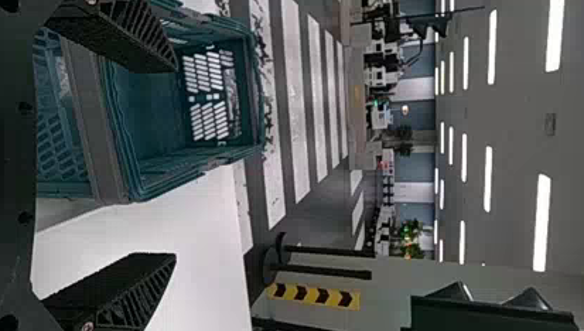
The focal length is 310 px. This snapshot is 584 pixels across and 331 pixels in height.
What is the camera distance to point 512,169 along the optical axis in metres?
4.572

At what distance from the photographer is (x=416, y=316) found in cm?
162.5

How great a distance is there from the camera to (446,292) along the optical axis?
1.787 m

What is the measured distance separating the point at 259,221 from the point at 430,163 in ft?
38.116

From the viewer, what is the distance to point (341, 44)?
6.038 meters

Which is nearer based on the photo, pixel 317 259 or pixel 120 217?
pixel 120 217

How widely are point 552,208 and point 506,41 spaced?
2843mm

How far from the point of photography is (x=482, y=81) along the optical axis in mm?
6150

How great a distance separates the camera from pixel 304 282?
272.4 cm

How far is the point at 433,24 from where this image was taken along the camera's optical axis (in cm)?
563.2

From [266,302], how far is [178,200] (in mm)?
2416

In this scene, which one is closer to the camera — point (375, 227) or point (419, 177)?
point (375, 227)

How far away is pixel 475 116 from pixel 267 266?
6216 mm

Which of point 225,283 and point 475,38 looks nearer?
point 225,283

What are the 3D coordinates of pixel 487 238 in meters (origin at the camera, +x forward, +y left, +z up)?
(5.905, -3.786, -1.417)

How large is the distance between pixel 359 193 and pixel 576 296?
6.085 metres

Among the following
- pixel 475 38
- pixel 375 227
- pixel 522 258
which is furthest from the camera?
pixel 375 227

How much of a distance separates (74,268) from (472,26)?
8477 millimetres

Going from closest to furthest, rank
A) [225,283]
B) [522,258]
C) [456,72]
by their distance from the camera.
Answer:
[225,283] < [522,258] < [456,72]

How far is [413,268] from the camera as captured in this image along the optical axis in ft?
9.565

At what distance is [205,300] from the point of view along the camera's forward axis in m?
0.638

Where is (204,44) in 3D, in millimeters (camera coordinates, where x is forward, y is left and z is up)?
(536, 154, 213)

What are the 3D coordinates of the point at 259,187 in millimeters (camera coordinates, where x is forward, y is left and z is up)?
(2593, 274, -185)
